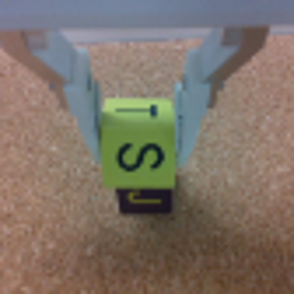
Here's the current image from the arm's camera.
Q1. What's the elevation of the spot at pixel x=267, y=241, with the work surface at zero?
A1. The spot at pixel x=267, y=241 is 0.0 centimetres above the work surface.

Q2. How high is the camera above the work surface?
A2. The lens's height over the work surface is 21.1 centimetres.

